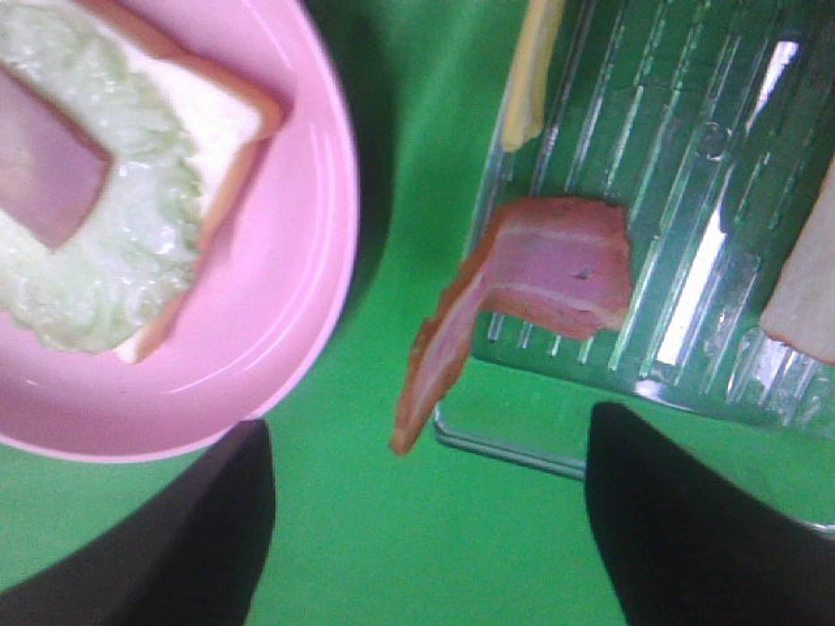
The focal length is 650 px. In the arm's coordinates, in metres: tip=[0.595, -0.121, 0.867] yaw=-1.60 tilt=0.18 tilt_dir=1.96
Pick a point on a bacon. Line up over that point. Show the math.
Bacon: pixel (522, 288)
Spot straight below the gripper: (440, 358)
Error right in the image: about 0.020 m
Error up in the image: about -0.015 m (measured parallel to the ground, though from here the point appears above the landing spot)
Image right, in the arm's axes = (cos(yaw), sin(yaw)) = (cos(-1.60), sin(-1.60)) = (-0.029, -1.000)
Image up, in the arm's axes = (-sin(yaw), cos(yaw)) = (1.000, -0.029)
Move = error right * image right + error up * image up = 0.020 * (-0.029, -1.000) + (-0.015) * (1.000, -0.029) = (-0.016, -0.020) m
Target = tip + move = (0.595, -0.121) + (-0.016, -0.020) = (0.579, -0.141) m
Length of the move = sqrt((-0.016)^2 + (-0.020)^2) = 0.026 m
Already lined up (within 0.02 m)? 0.026 >= 0.02, so no
